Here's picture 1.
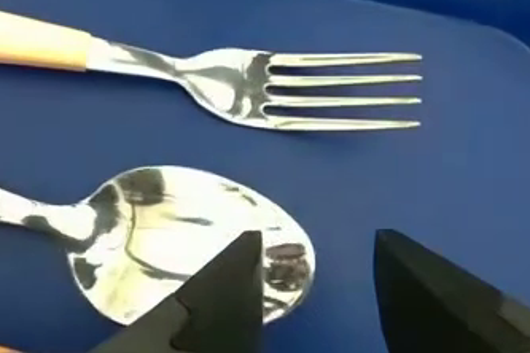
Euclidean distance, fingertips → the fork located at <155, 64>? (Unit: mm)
70mm

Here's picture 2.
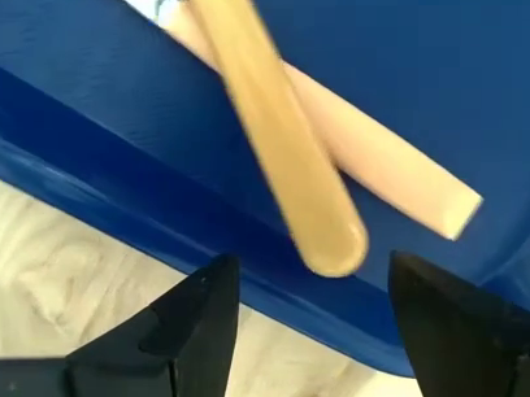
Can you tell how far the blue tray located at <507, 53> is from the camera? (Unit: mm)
144mm

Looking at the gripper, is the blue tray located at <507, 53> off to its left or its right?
right

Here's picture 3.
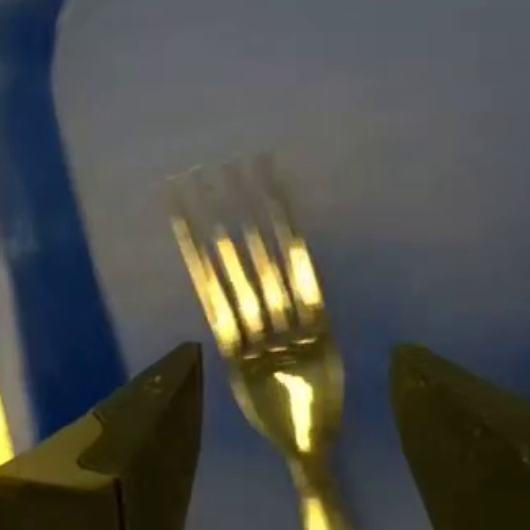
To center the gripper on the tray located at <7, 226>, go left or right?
left

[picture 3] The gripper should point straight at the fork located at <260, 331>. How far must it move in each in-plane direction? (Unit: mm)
left: 7mm, up: 1mm

